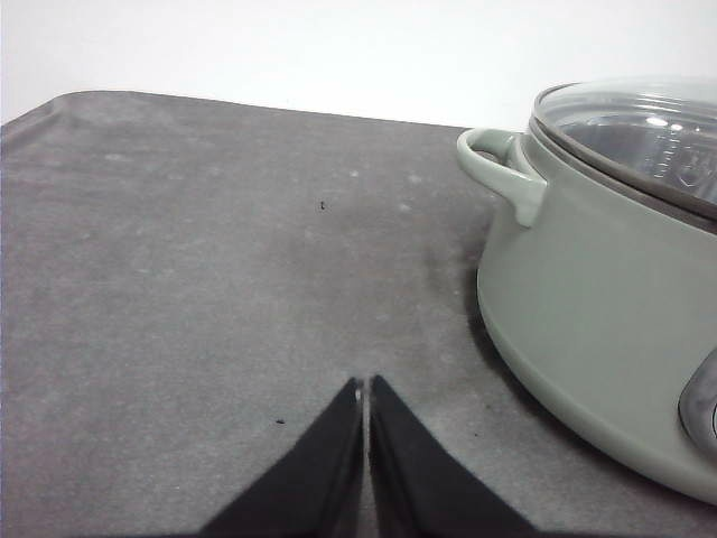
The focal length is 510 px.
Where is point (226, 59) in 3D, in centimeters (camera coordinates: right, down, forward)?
(-19.2, -27.4, 67.2)

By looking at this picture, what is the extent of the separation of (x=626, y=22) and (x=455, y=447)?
64.0cm

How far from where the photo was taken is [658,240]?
0.20m

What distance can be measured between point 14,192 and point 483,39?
0.56 metres

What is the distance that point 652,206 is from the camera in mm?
194

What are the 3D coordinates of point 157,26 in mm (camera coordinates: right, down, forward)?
(-273, -306, 647)

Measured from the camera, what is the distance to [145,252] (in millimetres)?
370

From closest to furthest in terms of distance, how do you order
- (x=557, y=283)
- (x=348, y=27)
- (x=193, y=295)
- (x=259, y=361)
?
1. (x=557, y=283)
2. (x=259, y=361)
3. (x=193, y=295)
4. (x=348, y=27)

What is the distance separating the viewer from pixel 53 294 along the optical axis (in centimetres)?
32.0

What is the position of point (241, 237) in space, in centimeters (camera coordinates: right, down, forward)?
(-10.4, -2.5, 40.3)

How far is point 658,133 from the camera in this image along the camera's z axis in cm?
34.8

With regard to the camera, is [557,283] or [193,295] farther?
[193,295]

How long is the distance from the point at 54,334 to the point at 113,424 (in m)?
0.08

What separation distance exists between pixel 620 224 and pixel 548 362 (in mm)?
78

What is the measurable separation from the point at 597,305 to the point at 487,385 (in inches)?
3.74

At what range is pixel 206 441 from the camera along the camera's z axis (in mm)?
243

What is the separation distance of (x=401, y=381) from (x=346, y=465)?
0.712ft

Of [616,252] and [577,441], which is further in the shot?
[577,441]

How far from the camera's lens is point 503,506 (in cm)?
6.2

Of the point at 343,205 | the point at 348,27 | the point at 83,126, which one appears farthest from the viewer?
the point at 348,27

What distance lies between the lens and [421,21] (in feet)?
2.14

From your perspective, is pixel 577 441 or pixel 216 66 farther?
pixel 216 66

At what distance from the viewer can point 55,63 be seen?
2.177ft
